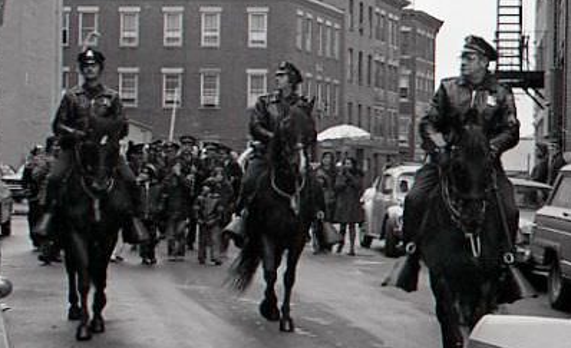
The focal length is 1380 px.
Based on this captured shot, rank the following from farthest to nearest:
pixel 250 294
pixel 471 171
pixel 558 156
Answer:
pixel 558 156 > pixel 250 294 > pixel 471 171

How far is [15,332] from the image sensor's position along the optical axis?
42.4ft

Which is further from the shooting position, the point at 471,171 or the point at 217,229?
the point at 217,229

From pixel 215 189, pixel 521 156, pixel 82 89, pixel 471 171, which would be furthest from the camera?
pixel 521 156

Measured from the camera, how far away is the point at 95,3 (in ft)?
253

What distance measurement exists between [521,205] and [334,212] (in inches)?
258

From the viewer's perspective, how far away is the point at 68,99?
12.9 metres

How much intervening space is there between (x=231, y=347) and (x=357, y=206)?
50.0 ft

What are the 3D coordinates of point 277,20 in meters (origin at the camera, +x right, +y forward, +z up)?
(-0.42, 75.78, 8.37)

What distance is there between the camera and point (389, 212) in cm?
2592

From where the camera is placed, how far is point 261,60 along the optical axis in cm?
7596

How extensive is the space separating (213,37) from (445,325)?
66891 millimetres

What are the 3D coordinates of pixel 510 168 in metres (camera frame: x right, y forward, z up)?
(10.49, 64.25, 0.27)

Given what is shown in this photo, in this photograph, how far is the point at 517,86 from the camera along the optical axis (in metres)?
39.4

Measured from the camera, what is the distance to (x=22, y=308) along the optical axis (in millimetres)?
15040

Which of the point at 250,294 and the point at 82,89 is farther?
the point at 250,294

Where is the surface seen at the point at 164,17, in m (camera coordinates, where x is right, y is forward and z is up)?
(-6.63, 76.49, 8.57)

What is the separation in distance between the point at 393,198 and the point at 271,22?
4994cm

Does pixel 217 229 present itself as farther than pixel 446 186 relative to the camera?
Yes

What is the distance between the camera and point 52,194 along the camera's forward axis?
13228 millimetres

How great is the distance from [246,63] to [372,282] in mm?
56899

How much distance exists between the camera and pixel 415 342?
12.8m

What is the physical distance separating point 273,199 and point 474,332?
291 inches
